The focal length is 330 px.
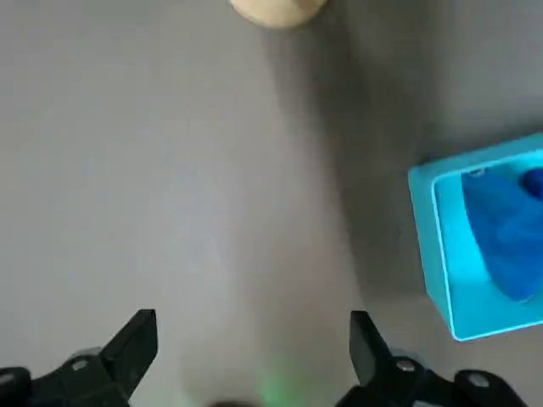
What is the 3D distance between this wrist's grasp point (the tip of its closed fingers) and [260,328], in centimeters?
43.2

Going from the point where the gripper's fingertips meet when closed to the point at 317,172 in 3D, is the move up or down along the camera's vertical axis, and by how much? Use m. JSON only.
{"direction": "up", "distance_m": 0.103}

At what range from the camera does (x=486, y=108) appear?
0.455 m

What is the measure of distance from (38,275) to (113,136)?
27.4 centimetres

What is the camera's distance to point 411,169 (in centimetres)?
47.4

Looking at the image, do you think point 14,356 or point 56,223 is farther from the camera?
point 14,356

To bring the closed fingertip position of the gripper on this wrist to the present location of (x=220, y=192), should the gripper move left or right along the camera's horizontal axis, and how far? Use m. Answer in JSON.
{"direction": "left", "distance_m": 0.071}

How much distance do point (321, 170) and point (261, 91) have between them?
14.0 centimetres

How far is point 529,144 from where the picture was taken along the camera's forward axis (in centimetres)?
42.1

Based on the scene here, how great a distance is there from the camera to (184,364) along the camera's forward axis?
0.583 metres

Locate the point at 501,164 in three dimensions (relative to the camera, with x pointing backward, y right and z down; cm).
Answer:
(-47.7, 33.5, -6.3)

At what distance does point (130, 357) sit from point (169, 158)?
0.398 metres

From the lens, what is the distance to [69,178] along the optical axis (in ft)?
1.607

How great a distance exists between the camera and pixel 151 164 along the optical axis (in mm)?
482

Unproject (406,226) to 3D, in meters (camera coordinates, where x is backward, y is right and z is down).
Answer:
(-0.505, 0.206, 0.029)

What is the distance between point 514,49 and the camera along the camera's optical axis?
0.433 m

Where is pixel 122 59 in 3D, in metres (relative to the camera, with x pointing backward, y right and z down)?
(-0.443, -0.204, -0.202)

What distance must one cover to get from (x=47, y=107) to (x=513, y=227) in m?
0.677

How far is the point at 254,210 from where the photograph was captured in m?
0.501

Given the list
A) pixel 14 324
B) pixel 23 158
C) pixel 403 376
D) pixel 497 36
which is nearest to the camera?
pixel 403 376

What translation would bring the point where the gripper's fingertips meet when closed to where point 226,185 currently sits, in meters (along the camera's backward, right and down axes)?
(-0.334, -0.060, -0.085)

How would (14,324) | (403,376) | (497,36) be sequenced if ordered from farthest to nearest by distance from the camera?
(14,324), (497,36), (403,376)

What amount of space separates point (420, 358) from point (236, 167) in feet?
1.508

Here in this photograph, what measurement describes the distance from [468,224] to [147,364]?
0.512 m

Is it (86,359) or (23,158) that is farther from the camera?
(23,158)

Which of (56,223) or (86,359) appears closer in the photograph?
(86,359)

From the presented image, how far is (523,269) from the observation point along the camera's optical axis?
460 millimetres
